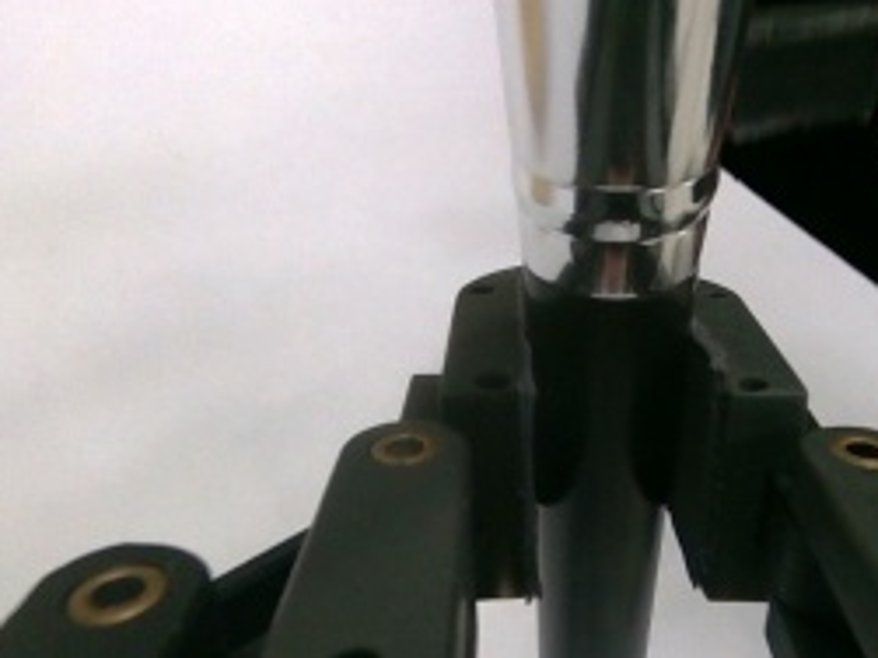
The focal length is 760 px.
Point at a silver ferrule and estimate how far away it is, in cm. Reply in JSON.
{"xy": [617, 54], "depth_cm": 7.0}
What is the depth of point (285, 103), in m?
0.32
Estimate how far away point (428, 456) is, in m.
0.08
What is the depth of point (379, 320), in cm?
26.1
